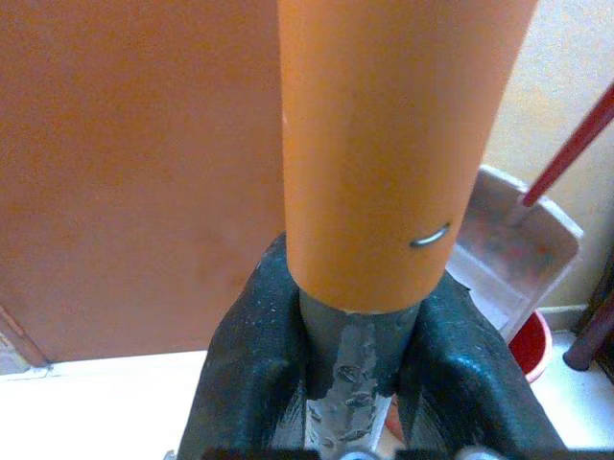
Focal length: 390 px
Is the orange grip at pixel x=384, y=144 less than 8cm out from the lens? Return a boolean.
True
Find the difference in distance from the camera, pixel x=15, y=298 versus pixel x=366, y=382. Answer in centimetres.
74.1cm.
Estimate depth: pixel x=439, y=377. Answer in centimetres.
6.1cm.
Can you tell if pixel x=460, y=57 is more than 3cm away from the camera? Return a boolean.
True
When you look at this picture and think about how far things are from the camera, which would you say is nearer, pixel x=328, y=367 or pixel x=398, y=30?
Pixel x=398, y=30.
